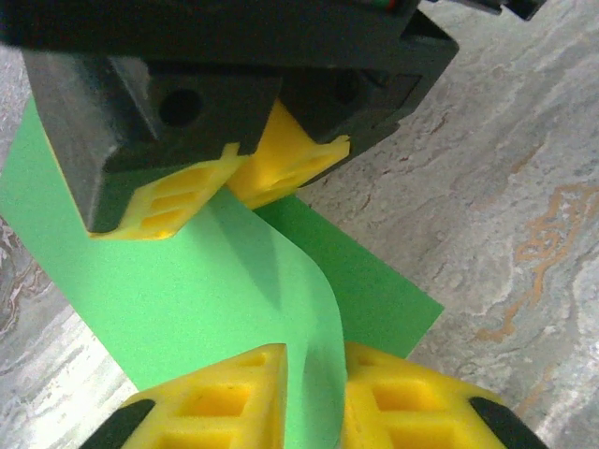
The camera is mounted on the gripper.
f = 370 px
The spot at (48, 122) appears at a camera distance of 7 centimetres.
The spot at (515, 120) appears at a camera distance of 11 centimetres.
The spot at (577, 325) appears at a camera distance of 10 centimetres.
